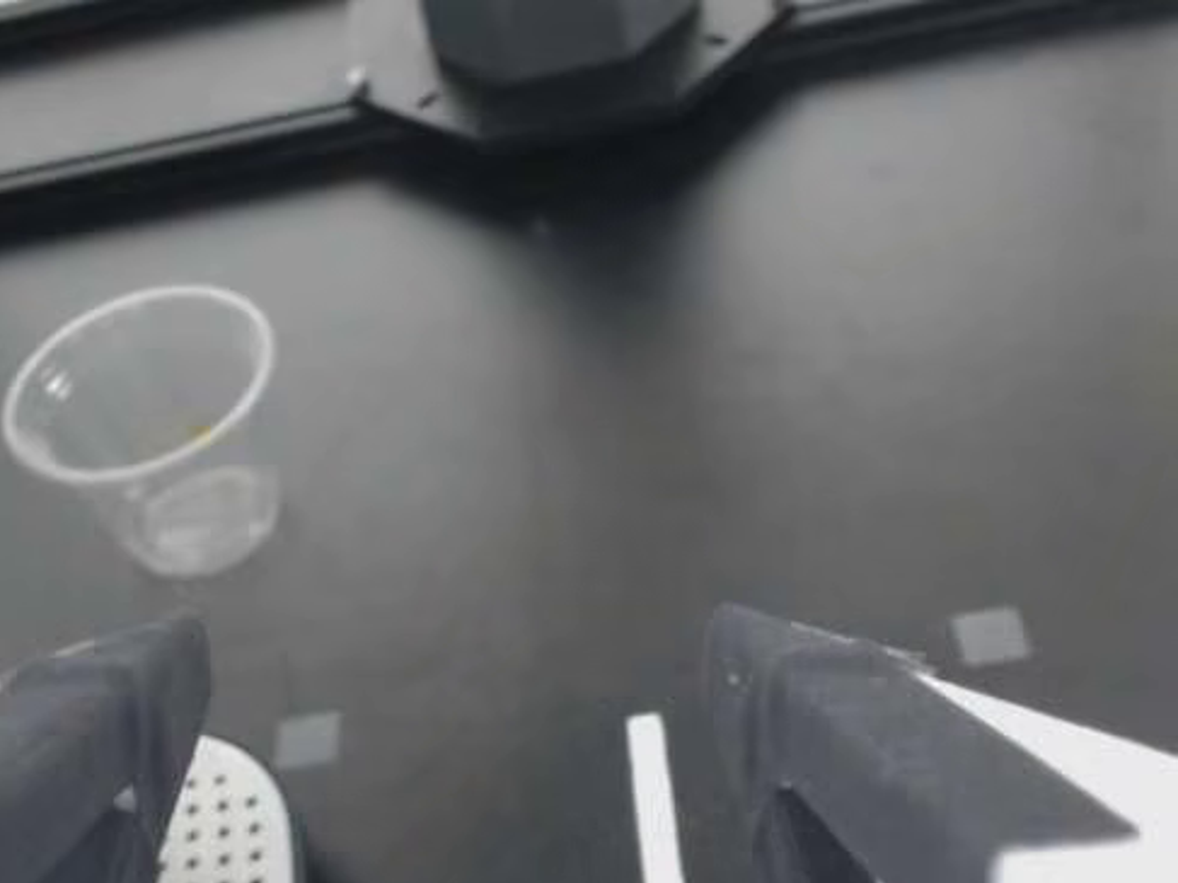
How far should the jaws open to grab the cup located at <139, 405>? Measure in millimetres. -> The cup located at <139, 405>: about 81 millimetres.
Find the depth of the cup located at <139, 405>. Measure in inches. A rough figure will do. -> It's 21 inches away.
